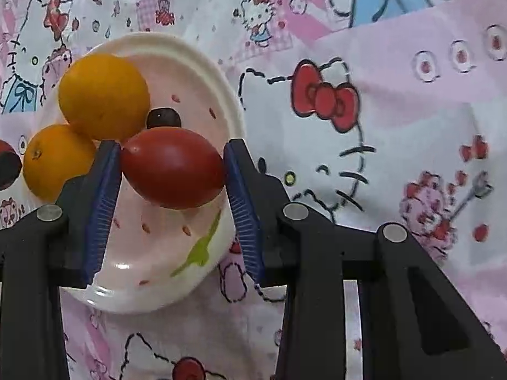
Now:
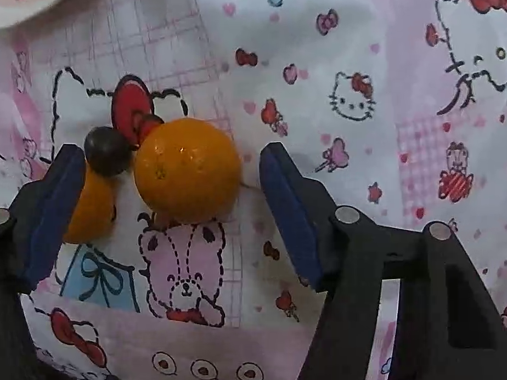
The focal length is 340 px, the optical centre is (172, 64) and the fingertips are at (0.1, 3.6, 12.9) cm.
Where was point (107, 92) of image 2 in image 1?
[171, 360]
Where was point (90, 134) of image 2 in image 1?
out of view
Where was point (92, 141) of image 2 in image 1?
out of view
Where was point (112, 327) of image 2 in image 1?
out of view
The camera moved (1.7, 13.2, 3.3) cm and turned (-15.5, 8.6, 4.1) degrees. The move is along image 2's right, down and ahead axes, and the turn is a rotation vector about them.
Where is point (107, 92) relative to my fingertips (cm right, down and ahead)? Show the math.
Same point in image 1: (171, 360)
Lens distortion: too large to triangulate
Depth ≈ 17.0 cm
Right of the camera = (x - centre x) · depth / focal length = (107 - 172) · 17.0 / 340 = -3.2 cm
Down from the camera = (y - centre y) · depth / focal length = (92 - 64) · 17.0 / 340 = 1.4 cm
From the fingertips = (right, down, depth) - fingertips = (-3.2, 1.4, 17.0) - (0.1, 3.6, 12.9) = (-3.3, -2.2, 4.1) cm
Would closing now pinch that exact spot? no
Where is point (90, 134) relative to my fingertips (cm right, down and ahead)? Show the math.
Same point in image 1: out of view, so can't triangulate
Depth ≈ 16.2 cm
Right of the camera ≈ -4.0 cm
Down from the camera ≈ 3.5 cm
From the fingertips = (right, down, depth) - fingertips = (-4.0, 3.5, 16.2) - (0.1, 3.6, 12.9) = (-4.1, -0.1, 3.3) cm
Would closing now pinch that exact spot? no
